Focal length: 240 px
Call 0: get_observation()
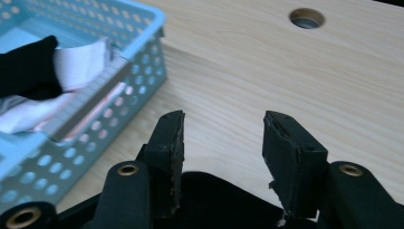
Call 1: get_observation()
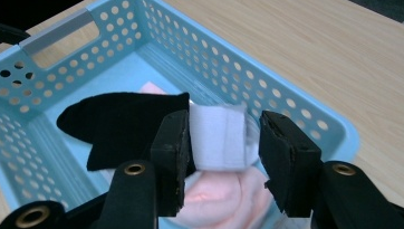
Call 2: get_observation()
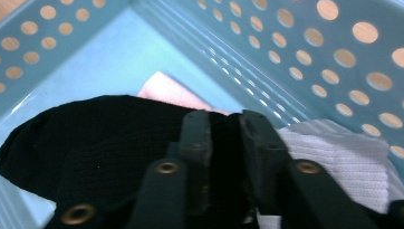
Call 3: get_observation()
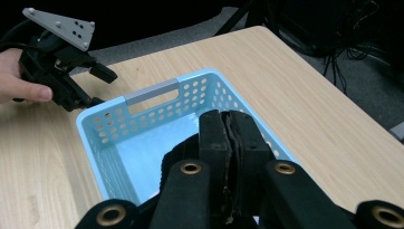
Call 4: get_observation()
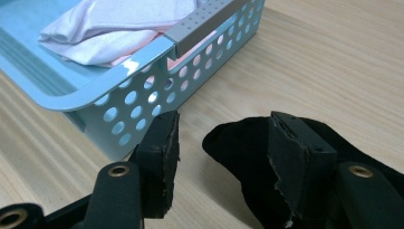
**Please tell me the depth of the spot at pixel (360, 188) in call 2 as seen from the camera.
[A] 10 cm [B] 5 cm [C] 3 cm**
[A]

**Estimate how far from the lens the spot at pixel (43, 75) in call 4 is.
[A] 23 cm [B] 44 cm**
[A]

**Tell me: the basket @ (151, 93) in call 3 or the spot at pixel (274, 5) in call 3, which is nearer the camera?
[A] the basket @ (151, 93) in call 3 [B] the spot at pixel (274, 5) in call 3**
[A]

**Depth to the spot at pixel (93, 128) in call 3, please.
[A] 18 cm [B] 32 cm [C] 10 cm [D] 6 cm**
[B]

